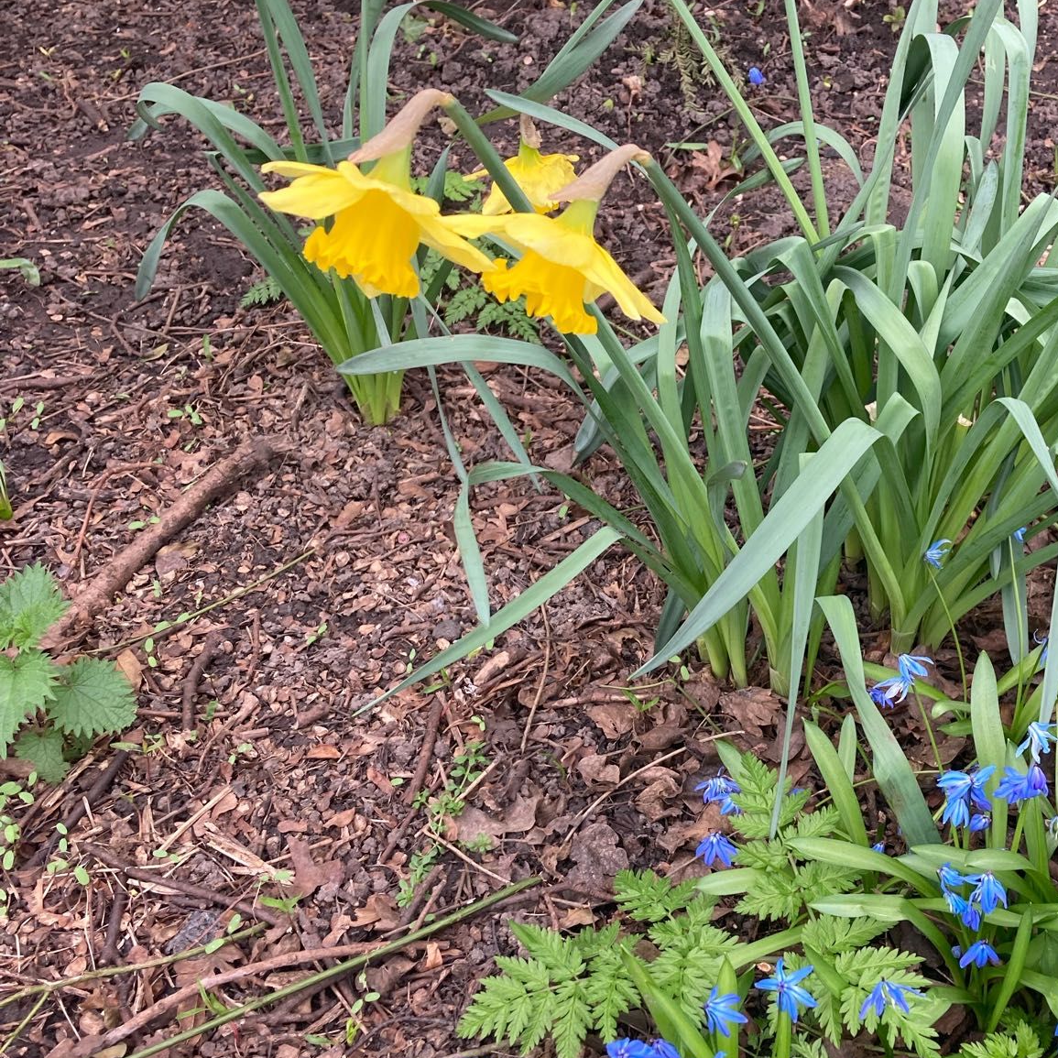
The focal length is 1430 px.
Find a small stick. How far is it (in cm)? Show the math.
Location: (163, 534)
Endpoints: (48, 640), (284, 437)
Apparent span = √((284 − 48)² + (640 − 437)²) = 311 px
Real span ≈ 14.5 cm
Distance = focal length × real span ÷ apparent span = 1430 × 14.5 ÷ 311 = 66.7 cm
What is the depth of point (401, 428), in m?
0.719
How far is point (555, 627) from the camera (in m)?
0.634
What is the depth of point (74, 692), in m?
0.574
